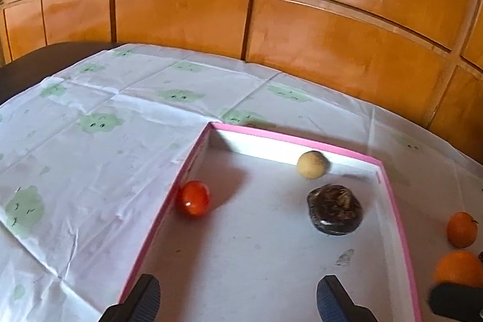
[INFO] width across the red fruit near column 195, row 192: 2.4 cm
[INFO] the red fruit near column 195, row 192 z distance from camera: 21.0 cm
